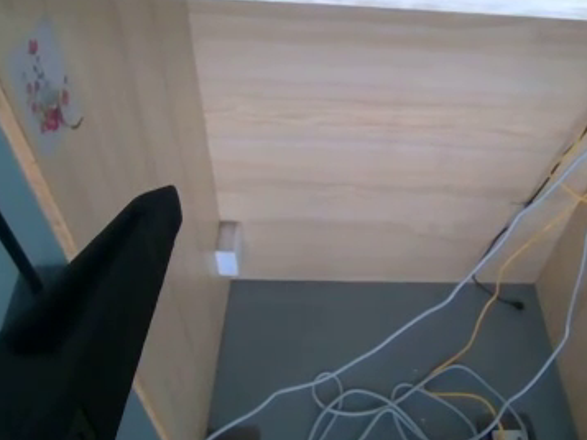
* **the spot at pixel column 283, row 165 depth estimate:** 105 cm
* **the spot at pixel column 582, row 150 or the spot at pixel column 247, row 404 farther away:** The spot at pixel column 247, row 404
* **the spot at pixel column 508, row 394 distance from lens:** 113 cm
* **the spot at pixel column 392, row 235 depth estimate:** 120 cm
* **the spot at pixel column 513, row 61 depth estimate:** 86 cm
